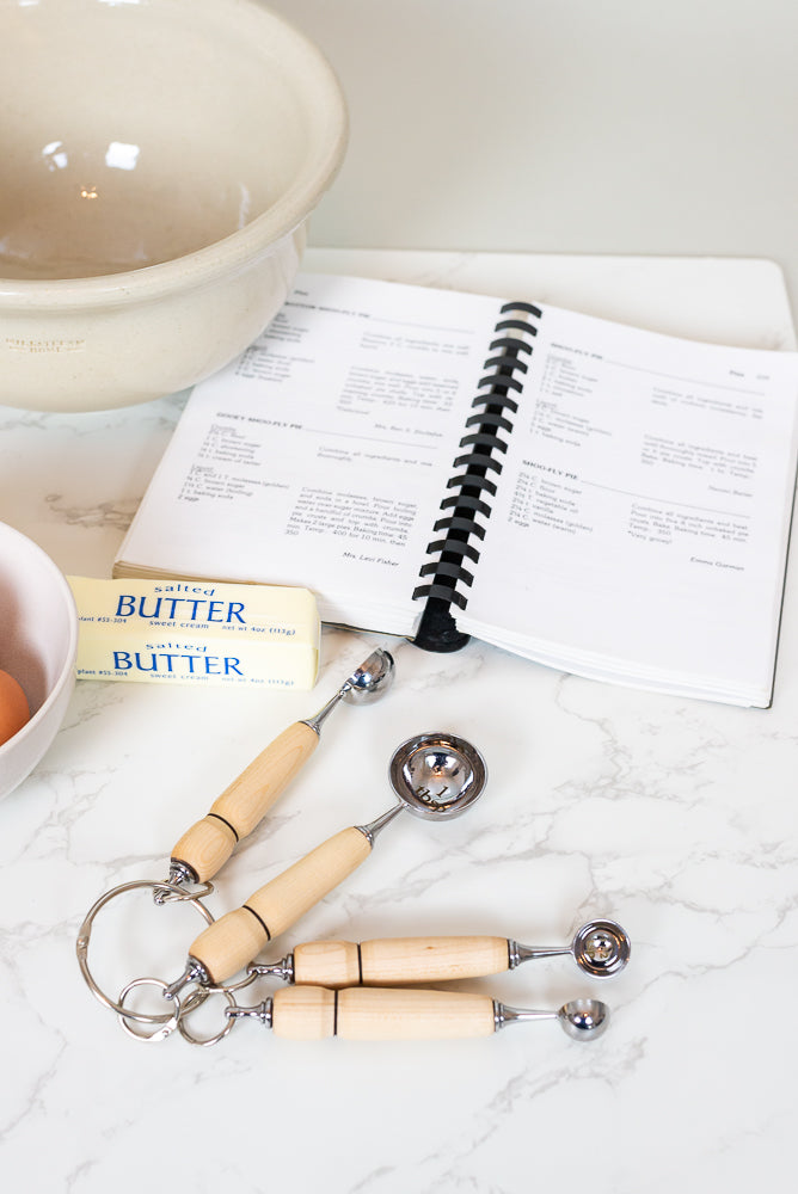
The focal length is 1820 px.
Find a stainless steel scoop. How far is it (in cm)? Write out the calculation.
Pixel: (391, 1015)
Edge pixels: (136, 1033), (606, 1015)
Apparent span = sqrt((606 - 136)**2 + (1033 - 1015)**2) = 470 px
Real span ~ 17.6 cm
Distance = focal length * real span / apparent span = 1820 * 17.6 / 470 = 68.2 cm
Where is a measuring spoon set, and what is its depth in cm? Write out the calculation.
Pixel: (339, 968)
Edge pixels: (96, 902), (626, 935)
Apparent span = sqrt((626 - 96)**2 + (935 - 902)**2) = 531 px
Real span ~ 20.4 cm
Distance = focal length * real span / apparent span = 1820 * 20.4 / 531 = 69.9 cm
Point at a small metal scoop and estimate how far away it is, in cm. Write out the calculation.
Pixel: (326, 866)
Edge pixels: (166, 997), (474, 746)
Apparent span = sqrt((474 - 166)**2 + (997 - 746)**2) = 397 px
Real span ~ 15.8 cm
Distance = focal length * real span / apparent span = 1820 * 15.8 / 397 = 72.4 cm
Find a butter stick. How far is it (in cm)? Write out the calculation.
Pixel: (196, 632)
Edge pixels: (79, 625), (318, 639)
Apparent span = sqrt((318 - 79)**2 + (639 - 625)**2) = 239 px
Real span ~ 10.4 cm
Distance = focal length * real span / apparent span = 1820 * 10.4 / 239 = 79.2 cm
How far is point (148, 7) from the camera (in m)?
0.932
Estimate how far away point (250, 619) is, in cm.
79.0
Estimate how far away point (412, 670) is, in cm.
82.3
